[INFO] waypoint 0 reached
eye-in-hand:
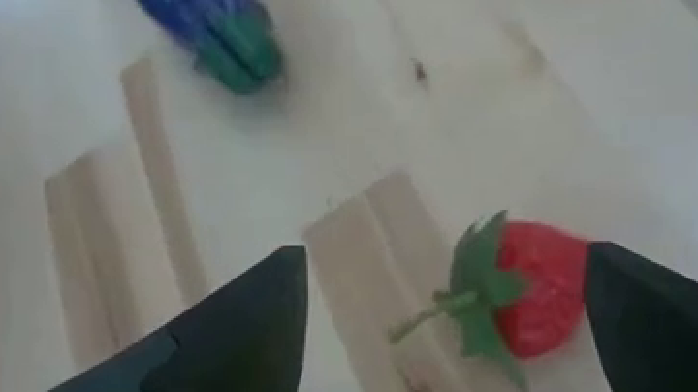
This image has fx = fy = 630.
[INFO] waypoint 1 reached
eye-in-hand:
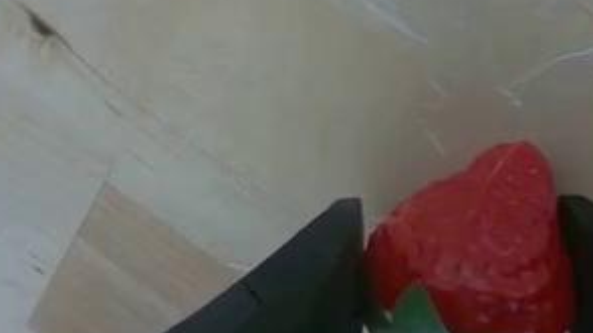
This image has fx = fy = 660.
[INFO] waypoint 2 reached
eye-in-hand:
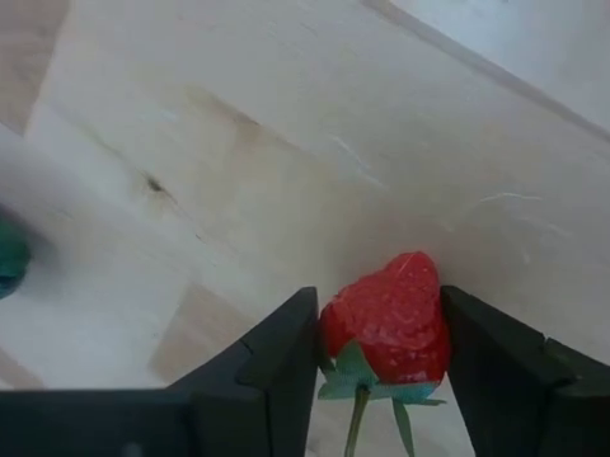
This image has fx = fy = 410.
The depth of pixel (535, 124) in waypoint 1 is 10cm.
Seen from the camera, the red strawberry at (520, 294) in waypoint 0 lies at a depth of 14cm.
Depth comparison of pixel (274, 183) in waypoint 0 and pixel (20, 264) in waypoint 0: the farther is pixel (20, 264) in waypoint 0.
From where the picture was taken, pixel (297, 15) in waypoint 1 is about 11cm away.
